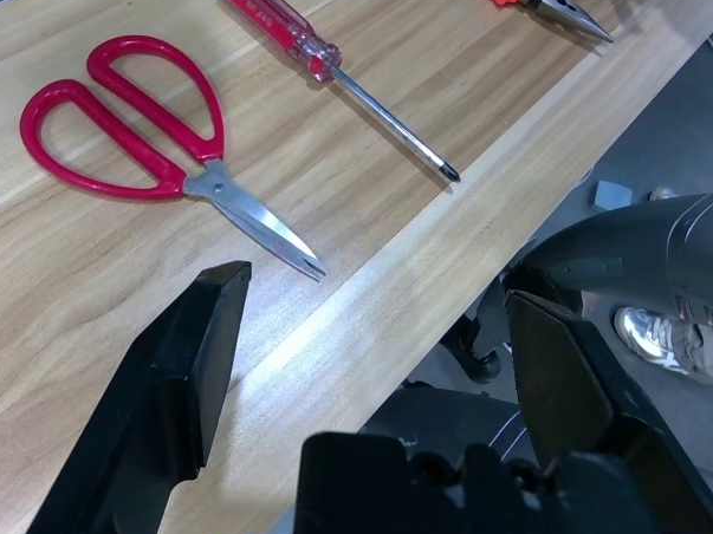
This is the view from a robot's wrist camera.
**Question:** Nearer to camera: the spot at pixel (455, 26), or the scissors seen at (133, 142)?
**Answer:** The scissors seen at (133, 142)

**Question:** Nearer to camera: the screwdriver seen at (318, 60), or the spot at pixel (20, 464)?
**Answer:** The spot at pixel (20, 464)

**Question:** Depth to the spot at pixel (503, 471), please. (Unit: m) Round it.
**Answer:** 0.06 m

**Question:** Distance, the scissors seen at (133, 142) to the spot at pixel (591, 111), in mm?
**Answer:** 262 mm

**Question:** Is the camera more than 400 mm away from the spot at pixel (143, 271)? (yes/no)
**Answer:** No

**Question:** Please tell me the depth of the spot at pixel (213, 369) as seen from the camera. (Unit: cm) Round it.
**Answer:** 9 cm

